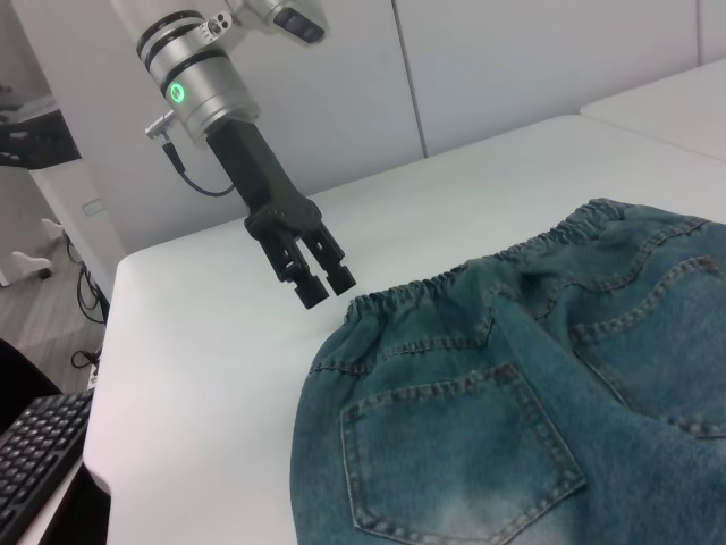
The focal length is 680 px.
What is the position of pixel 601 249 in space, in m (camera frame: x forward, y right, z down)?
(0.510, 0.171, -0.018)

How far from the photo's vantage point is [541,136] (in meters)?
0.850

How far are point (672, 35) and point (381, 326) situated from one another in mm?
647

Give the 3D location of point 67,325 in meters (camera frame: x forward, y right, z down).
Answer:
(2.780, -1.216, 0.205)

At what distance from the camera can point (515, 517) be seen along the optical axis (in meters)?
0.331

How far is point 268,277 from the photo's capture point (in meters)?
0.677

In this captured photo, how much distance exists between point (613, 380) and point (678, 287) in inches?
3.26

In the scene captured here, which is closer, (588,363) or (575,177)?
(588,363)

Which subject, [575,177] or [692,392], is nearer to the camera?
[692,392]

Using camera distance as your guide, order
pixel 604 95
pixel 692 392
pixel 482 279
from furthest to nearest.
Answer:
pixel 604 95 → pixel 482 279 → pixel 692 392

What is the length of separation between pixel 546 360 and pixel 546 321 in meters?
0.069

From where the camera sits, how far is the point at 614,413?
1.107 ft

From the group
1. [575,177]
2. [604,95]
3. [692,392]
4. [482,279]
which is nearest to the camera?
[692,392]

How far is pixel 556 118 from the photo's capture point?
0.901m

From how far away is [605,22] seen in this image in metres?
0.865

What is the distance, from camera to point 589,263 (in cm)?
50.3

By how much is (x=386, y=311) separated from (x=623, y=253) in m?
0.176

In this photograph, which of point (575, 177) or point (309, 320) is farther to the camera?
point (575, 177)

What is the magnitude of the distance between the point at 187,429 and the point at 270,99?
1.510 feet

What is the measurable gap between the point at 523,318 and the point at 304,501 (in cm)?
18.0

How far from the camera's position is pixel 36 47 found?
2.450ft

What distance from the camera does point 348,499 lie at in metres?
0.367

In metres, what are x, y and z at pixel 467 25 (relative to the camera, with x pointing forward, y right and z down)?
(0.827, 0.116, -0.297)
